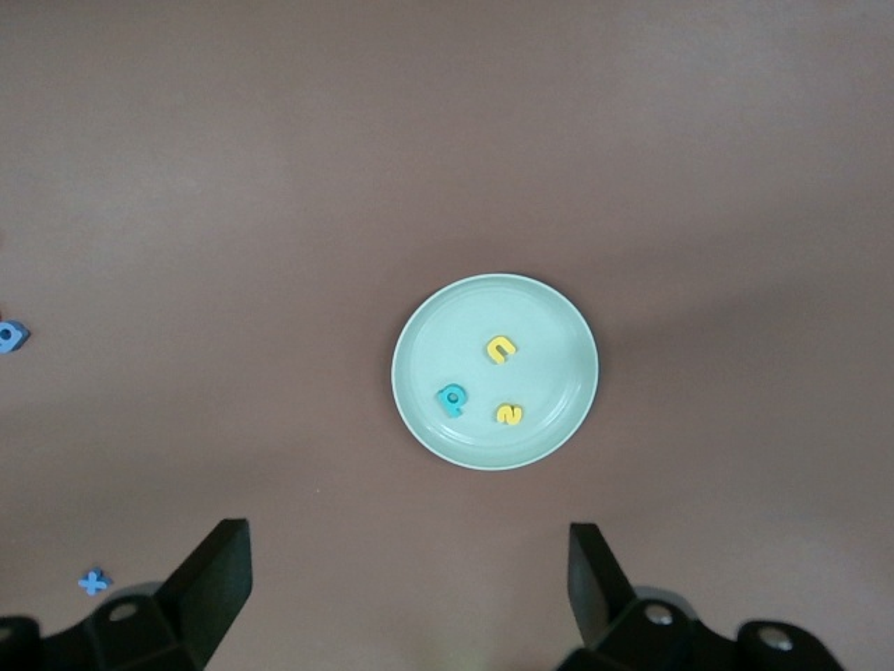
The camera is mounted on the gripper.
(1) I want to know the distance between the gripper fingertips and the blue plate at (x=489, y=401). (in inches)
Solution: I'd put it at 15.1 inches.
